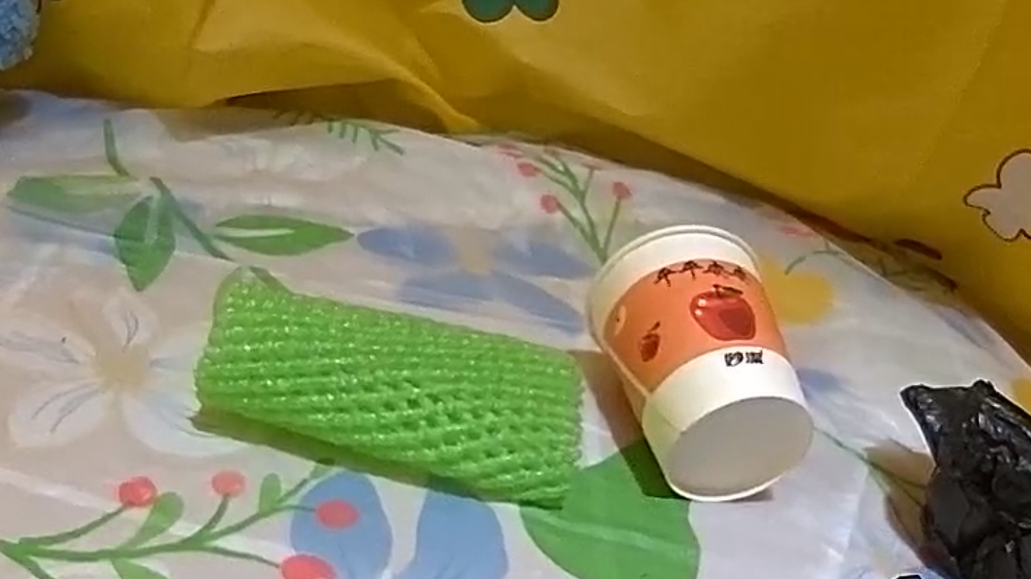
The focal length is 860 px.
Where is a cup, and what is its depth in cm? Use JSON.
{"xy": [682, 318], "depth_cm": 28.7}
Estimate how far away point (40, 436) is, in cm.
22.4
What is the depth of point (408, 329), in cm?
27.5
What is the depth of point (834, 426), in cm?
35.5
